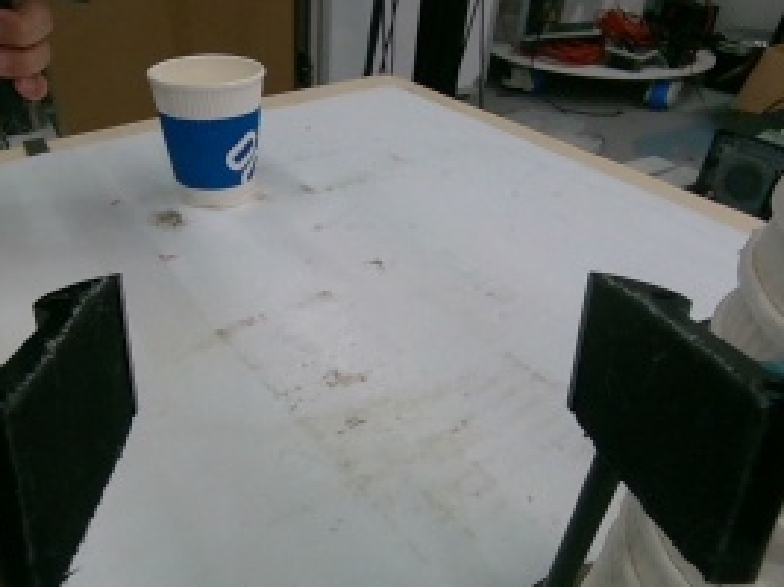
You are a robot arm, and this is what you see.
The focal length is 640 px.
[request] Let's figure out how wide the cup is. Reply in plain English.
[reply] Around 0.065 m across.
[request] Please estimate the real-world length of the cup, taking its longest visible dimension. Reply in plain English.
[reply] close to 0.110 m
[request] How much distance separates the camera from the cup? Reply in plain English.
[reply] 0.441 m.
